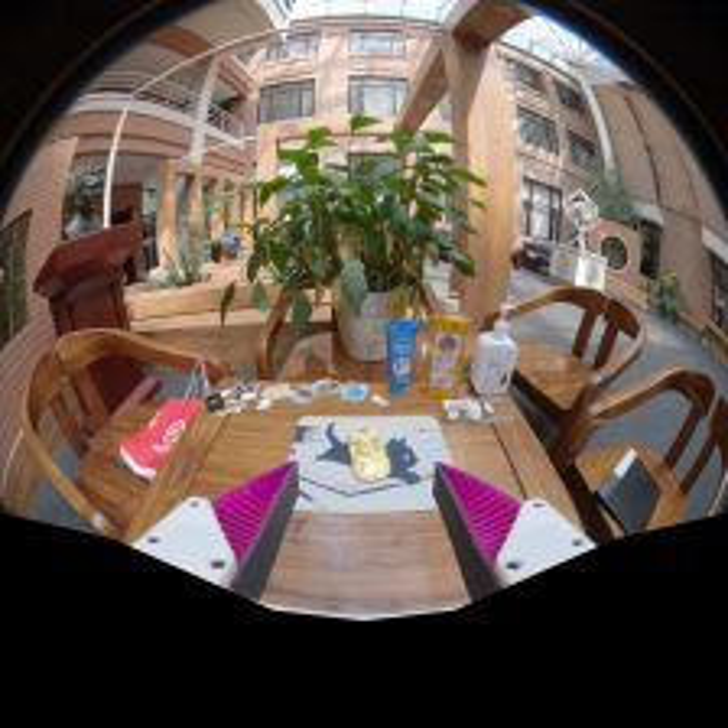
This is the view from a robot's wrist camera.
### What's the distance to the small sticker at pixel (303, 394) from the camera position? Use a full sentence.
Judging by eye, the small sticker at pixel (303, 394) is 59.4cm from the camera.

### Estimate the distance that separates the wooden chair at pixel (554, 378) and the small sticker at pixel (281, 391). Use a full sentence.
The vector from the wooden chair at pixel (554, 378) to the small sticker at pixel (281, 391) has a length of 100.1cm.

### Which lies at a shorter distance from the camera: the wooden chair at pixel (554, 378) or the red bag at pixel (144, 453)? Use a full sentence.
When the wooden chair at pixel (554, 378) and the red bag at pixel (144, 453) are compared by distance to the camera, the closer is the red bag.

